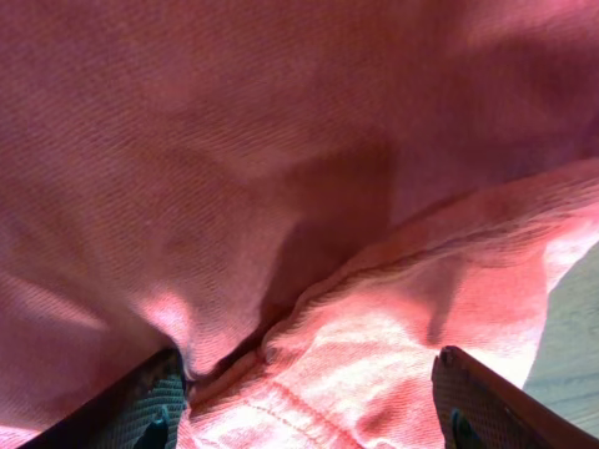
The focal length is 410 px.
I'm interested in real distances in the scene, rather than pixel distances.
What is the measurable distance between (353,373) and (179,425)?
4.3 centimetres

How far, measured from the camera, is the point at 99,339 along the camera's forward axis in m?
0.084

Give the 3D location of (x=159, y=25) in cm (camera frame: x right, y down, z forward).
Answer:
(-2.0, -2.8, 5.7)

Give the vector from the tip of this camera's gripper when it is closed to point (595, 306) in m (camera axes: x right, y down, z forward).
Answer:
(0.084, -0.010, 0.019)

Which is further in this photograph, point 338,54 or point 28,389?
point 28,389

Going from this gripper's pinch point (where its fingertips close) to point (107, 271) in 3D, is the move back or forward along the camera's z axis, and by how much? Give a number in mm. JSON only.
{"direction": "back", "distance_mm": 21}

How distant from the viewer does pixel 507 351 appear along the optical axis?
0.101 metres

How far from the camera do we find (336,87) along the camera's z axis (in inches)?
2.55

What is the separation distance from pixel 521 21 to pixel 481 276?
0.050 metres

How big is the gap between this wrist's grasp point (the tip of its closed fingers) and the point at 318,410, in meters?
0.018

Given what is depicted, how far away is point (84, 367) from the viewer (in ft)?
0.289

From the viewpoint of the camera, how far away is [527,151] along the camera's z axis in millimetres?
79

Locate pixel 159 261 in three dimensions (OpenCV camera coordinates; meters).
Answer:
(-0.026, 0.007, 0.075)

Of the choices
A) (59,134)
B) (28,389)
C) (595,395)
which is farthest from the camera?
(595,395)

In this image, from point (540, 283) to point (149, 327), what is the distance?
0.088 m

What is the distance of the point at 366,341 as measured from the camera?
9.5cm

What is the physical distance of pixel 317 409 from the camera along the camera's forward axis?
0.344 feet

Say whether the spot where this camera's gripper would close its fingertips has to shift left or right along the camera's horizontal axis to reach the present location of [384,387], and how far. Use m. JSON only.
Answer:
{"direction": "right", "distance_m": 0.021}

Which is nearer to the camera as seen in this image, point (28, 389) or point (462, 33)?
point (462, 33)

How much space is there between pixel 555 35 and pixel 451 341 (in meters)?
0.068

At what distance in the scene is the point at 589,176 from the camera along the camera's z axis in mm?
72

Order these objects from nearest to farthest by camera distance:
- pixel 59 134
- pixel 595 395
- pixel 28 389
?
pixel 59 134, pixel 28 389, pixel 595 395

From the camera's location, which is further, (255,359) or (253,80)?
(255,359)

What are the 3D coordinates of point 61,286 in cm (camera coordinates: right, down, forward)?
(-4.4, 1.1, 7.6)

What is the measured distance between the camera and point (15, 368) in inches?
3.39

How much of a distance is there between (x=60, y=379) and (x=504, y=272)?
100mm

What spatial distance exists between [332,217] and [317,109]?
0.022 m
